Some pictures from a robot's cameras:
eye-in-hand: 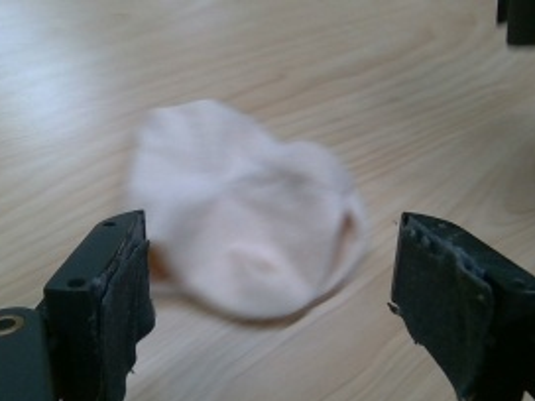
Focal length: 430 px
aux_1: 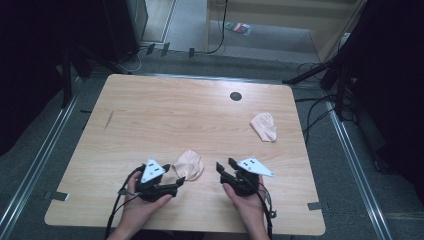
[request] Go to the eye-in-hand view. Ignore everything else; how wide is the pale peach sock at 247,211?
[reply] 9.7cm
